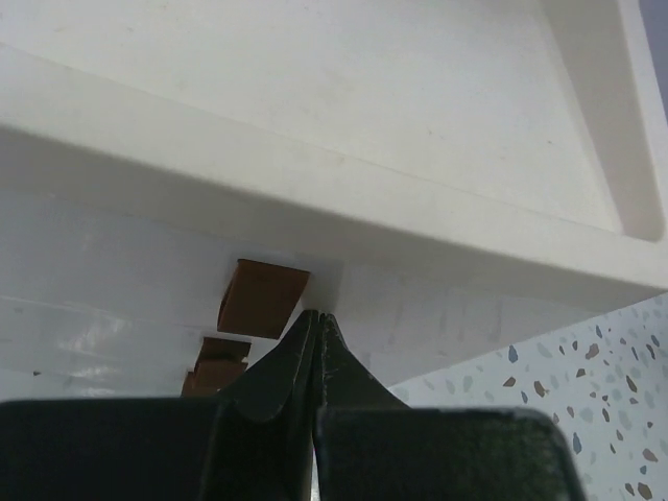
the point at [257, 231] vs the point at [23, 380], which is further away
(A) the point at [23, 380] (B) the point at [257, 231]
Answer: (A)
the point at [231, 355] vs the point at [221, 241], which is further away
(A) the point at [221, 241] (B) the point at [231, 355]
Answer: (B)
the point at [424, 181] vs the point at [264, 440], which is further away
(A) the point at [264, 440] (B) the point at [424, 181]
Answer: (B)
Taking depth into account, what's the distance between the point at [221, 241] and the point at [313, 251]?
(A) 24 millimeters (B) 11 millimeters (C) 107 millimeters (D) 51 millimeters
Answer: (A)
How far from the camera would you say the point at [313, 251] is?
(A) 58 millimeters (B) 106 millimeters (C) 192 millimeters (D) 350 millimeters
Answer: (B)
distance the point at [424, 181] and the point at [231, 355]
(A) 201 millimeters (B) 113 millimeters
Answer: (B)
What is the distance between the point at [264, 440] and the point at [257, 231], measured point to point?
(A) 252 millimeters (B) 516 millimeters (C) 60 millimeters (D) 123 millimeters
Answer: (C)
